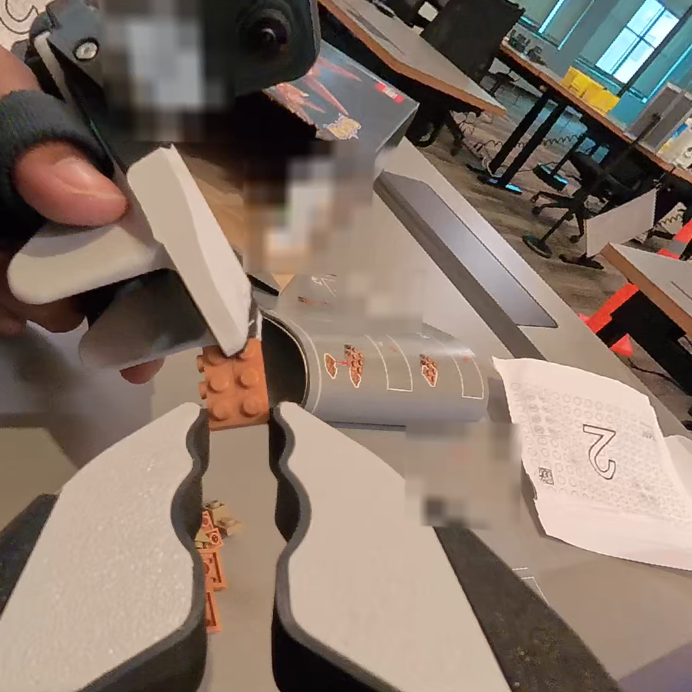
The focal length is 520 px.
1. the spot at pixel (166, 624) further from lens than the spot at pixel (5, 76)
no
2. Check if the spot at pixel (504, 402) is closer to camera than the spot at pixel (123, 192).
no
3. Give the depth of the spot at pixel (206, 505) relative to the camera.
roughly 20.4 centimetres
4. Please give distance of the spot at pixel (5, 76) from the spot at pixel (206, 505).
roughly 16.0 centimetres
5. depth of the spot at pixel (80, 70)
roughly 14.9 centimetres
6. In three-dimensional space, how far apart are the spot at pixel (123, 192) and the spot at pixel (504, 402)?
roughly 33.2 centimetres
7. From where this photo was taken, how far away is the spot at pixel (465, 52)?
roughly 331.8 centimetres
